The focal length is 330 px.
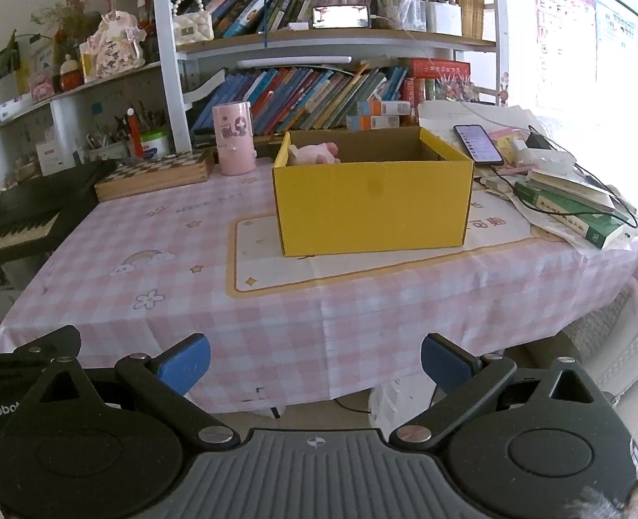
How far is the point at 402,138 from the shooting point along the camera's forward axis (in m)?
0.540

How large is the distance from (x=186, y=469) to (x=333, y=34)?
918 millimetres

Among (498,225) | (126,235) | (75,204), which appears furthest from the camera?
(75,204)

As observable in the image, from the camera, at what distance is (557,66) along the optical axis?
3.469 feet

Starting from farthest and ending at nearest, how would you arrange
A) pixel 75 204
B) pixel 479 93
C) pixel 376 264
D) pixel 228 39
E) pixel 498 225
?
pixel 479 93 → pixel 228 39 → pixel 75 204 → pixel 498 225 → pixel 376 264

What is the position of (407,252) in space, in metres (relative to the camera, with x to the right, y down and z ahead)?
(0.112, -0.009, 0.415)

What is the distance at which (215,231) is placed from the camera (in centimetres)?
49.8

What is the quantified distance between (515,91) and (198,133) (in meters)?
1.247

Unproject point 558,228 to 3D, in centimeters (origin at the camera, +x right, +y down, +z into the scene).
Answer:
(37.9, -4.7, 43.5)

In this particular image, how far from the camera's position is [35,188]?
0.705 m

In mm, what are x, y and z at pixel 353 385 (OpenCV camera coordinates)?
(49, 176, 447)

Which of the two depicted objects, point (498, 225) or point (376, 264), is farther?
point (498, 225)

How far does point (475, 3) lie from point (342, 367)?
1.063 meters

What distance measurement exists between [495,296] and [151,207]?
2.062ft

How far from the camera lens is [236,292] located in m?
0.371

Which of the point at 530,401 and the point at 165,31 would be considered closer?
the point at 530,401

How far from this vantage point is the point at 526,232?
44.5cm

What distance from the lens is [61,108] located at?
0.730m

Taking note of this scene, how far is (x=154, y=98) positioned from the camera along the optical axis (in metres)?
0.938

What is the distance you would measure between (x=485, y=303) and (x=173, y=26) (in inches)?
35.14

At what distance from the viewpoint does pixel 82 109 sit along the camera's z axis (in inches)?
33.92

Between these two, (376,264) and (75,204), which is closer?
(376,264)

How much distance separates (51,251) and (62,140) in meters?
0.463
